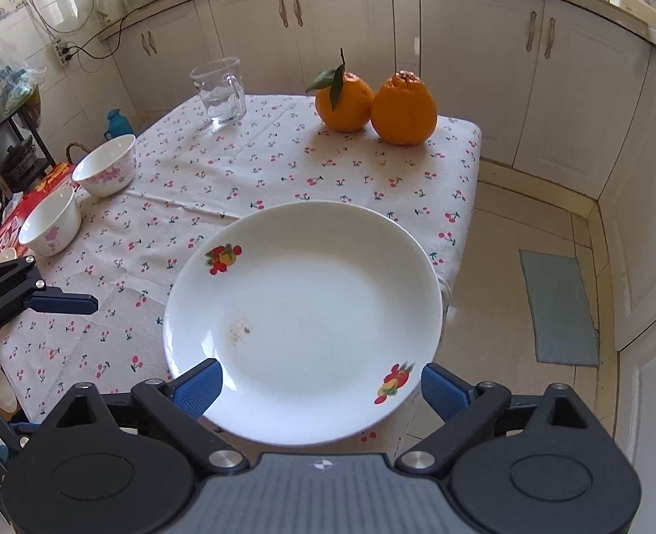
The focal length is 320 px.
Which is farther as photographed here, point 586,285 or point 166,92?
point 166,92

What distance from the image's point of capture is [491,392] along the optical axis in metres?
0.082

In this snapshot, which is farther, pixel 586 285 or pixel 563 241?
pixel 563 241

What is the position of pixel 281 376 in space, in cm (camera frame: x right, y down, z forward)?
(-2.8, 6.5, 18.6)

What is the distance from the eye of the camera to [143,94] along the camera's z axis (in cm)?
150.2

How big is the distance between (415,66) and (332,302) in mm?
1040

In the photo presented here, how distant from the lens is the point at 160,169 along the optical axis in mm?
413

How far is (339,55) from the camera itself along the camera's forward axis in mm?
1001

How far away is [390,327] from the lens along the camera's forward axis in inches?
7.54

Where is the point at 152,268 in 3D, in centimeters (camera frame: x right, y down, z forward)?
(-17.5, -0.1, 29.5)

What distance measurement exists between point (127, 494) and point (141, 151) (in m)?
0.561

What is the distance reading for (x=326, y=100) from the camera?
1.207 feet

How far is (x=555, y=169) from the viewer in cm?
93.8

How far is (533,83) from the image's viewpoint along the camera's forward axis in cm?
75.9

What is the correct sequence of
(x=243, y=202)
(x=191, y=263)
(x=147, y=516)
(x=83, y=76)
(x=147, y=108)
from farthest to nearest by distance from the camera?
1. (x=147, y=108)
2. (x=83, y=76)
3. (x=243, y=202)
4. (x=191, y=263)
5. (x=147, y=516)

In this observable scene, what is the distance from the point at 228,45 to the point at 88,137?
1.001 meters

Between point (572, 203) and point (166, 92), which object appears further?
point (166, 92)

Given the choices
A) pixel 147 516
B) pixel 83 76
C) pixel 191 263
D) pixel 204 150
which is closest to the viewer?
pixel 147 516

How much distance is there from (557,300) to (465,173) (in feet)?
2.415

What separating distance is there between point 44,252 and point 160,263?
20.7 centimetres

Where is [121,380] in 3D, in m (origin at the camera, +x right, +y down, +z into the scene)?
(-0.173, 0.091, 0.221)

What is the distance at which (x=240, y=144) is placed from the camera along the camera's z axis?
417 mm

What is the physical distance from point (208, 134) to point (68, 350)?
0.367 m
